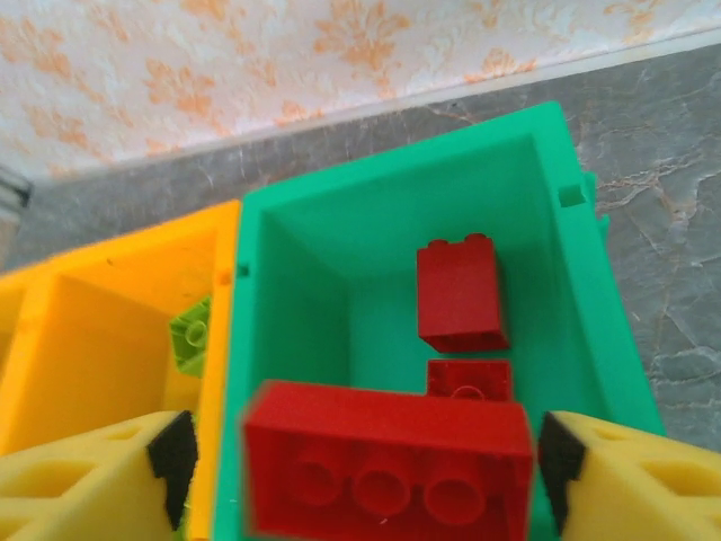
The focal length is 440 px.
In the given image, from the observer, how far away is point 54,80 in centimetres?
31.8

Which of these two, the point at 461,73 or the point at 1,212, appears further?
the point at 1,212

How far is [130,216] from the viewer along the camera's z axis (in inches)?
13.45

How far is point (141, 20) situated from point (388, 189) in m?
0.211

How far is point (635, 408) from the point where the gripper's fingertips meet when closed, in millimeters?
61

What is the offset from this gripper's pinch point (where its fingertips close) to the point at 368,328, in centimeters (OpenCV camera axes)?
(0.2, -0.5, 12.1)

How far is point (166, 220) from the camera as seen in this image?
0.321 meters

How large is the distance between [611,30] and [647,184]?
0.094 meters

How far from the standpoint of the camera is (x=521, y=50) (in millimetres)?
244

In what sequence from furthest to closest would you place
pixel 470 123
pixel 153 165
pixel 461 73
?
pixel 153 165, pixel 461 73, pixel 470 123

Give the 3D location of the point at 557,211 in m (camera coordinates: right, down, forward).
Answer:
(0.054, -0.016, 0.124)

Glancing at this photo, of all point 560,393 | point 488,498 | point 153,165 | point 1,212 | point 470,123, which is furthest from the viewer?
point 1,212

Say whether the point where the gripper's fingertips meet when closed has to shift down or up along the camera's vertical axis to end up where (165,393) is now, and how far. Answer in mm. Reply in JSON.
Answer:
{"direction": "down", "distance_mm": 38}

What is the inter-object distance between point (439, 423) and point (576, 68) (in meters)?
0.221

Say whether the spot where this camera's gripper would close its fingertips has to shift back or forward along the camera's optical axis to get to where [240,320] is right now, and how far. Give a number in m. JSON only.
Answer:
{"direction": "forward", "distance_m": 0.061}

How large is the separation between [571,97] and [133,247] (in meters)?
0.225

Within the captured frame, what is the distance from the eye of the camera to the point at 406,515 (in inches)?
3.44

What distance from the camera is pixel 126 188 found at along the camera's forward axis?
35.8 centimetres

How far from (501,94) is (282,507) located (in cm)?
22.8

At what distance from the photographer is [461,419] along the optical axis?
0.282 ft

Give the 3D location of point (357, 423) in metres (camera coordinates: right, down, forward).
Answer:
(-0.001, 0.031, 0.088)

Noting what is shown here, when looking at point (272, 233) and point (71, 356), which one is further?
point (71, 356)

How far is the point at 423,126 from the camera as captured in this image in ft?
0.836

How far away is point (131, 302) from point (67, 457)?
0.183 m

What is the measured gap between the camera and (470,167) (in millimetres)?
148

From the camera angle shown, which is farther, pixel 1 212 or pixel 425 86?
pixel 1 212

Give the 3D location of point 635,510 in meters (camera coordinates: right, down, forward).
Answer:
(0.039, 0.035, 0.062)
